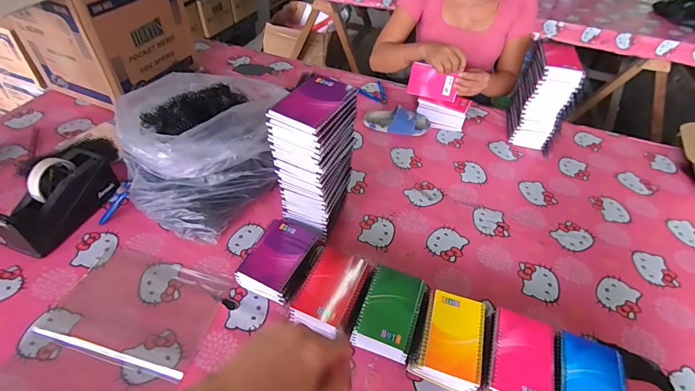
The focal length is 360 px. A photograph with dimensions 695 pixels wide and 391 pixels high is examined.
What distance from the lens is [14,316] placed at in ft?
1.950

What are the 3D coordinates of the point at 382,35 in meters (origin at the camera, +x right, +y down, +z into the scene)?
(0.111, -0.512, 1.157)

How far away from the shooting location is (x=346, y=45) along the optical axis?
251.0 cm

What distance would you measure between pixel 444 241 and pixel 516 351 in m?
0.254

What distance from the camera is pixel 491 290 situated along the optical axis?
678 millimetres

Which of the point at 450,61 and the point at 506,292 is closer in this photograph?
the point at 506,292

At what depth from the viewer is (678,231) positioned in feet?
2.687

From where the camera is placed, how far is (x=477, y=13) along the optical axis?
1090mm

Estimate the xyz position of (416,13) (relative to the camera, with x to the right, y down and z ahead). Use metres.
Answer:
(0.220, -0.581, 1.155)

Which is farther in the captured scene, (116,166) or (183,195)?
(116,166)

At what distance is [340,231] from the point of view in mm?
748

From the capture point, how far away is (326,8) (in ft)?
7.089

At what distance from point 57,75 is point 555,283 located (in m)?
1.400

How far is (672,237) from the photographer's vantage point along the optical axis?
809 mm

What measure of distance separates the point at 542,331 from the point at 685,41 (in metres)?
1.987

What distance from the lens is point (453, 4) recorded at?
3.611ft

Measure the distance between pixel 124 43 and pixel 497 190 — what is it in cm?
102.9

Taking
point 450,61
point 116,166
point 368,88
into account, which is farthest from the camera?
point 368,88

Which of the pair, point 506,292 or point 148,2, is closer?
point 506,292

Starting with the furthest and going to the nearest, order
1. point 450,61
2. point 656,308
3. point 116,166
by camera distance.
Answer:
point 450,61, point 116,166, point 656,308

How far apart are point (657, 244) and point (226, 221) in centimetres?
92.7

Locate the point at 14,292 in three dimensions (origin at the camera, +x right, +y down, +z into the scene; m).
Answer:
(-0.578, 0.168, 0.627)

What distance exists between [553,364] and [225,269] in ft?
1.849
